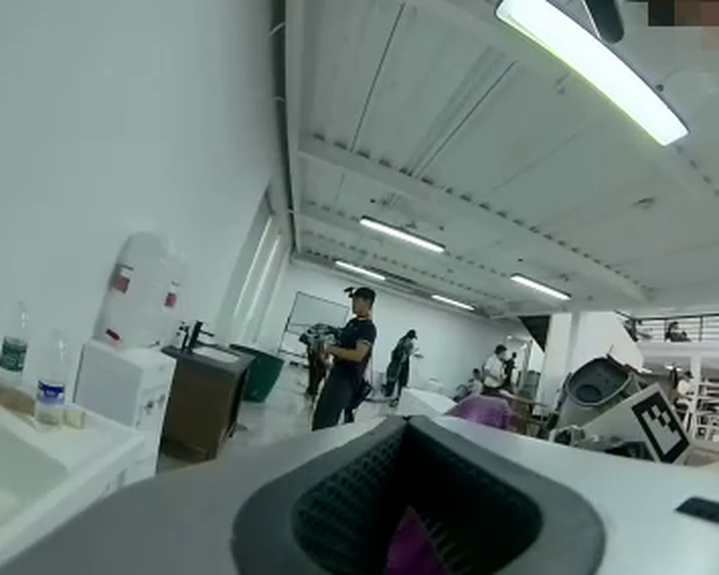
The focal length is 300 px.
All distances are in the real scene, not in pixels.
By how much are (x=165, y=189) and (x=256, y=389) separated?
3.14m

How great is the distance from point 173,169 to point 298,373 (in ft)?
15.05

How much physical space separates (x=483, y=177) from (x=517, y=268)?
235.6 centimetres

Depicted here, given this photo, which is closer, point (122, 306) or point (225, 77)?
point (122, 306)

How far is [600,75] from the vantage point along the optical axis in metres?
0.96

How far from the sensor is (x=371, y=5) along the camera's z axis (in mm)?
1406

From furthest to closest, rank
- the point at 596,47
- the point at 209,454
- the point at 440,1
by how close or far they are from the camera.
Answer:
1. the point at 209,454
2. the point at 440,1
3. the point at 596,47

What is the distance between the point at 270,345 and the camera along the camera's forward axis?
5013mm

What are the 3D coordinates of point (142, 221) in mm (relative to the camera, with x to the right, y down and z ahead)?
(-980, -280, 1235)

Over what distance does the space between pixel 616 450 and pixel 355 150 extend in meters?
3.30

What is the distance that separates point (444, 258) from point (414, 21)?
384.2 centimetres

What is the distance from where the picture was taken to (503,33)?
1135mm

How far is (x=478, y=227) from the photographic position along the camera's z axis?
12.404 ft

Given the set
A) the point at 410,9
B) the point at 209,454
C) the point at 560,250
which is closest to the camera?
the point at 410,9

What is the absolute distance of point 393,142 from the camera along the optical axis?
107.14 inches

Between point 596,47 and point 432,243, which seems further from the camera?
point 432,243

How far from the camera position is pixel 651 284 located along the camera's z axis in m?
3.44

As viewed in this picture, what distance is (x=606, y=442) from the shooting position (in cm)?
16.1

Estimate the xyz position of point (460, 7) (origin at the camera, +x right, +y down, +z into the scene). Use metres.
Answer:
(0.450, -1.374, 1.093)

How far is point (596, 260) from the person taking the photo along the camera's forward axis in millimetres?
3460

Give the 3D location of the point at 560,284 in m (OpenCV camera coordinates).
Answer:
(3.202, -0.019, 4.259)

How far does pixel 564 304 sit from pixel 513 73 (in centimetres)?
420.7

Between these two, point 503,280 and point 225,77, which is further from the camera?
point 503,280
